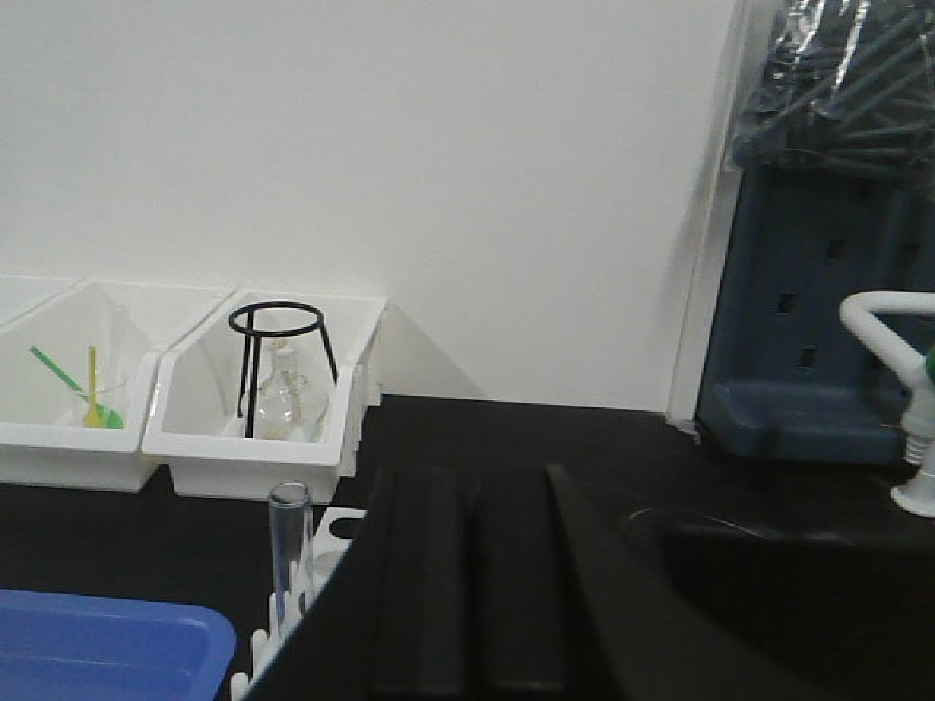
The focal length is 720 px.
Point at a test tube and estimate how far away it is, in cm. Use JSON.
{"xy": [289, 500], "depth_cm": 30.8}
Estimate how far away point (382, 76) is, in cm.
67.8
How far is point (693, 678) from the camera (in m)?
0.06
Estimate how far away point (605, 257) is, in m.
0.73
